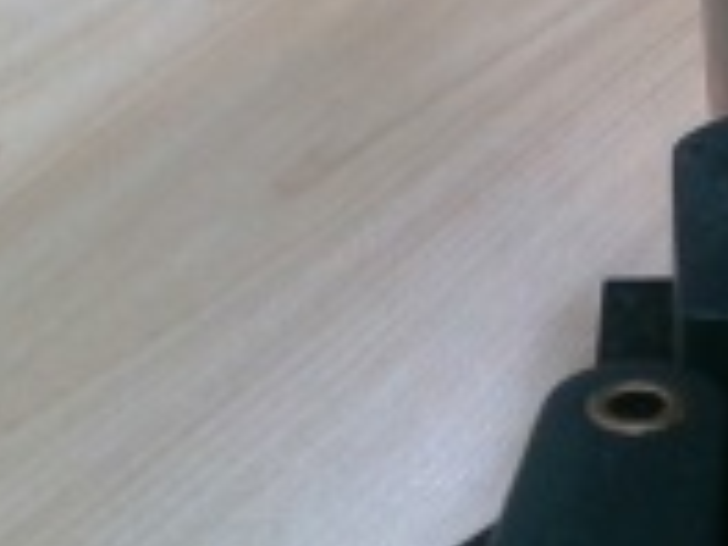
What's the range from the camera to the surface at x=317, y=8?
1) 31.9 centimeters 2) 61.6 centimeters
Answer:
1)
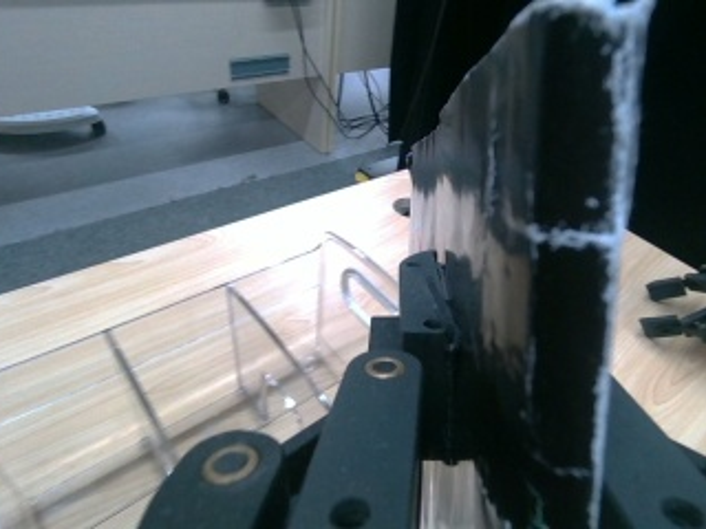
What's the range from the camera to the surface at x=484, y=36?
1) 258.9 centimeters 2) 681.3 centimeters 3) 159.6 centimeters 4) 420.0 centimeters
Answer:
3)
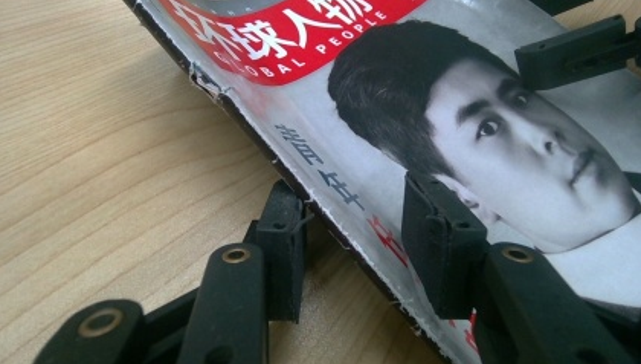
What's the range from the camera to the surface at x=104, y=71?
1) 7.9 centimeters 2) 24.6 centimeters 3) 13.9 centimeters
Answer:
3)
